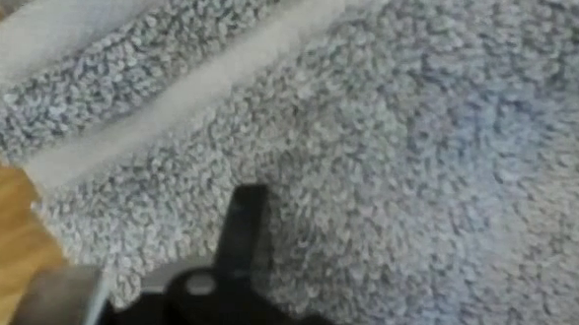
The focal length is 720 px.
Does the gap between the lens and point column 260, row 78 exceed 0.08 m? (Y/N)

Y.

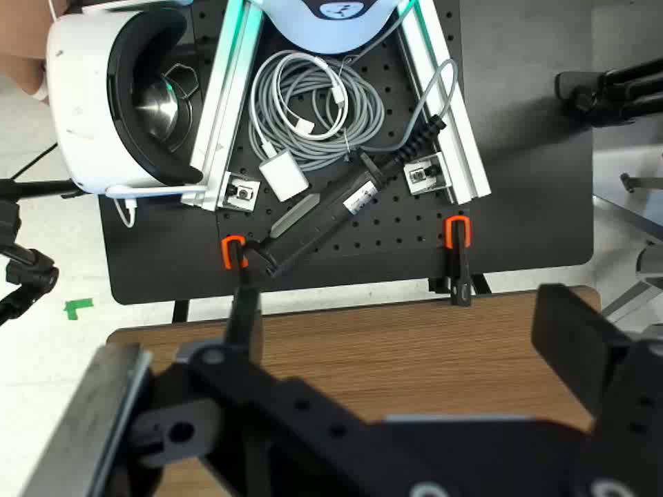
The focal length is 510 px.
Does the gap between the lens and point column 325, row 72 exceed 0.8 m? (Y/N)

N.

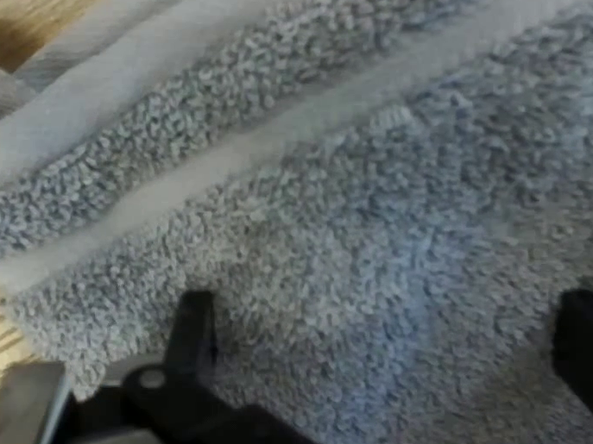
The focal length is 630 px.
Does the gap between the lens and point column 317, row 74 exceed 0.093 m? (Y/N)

Y.

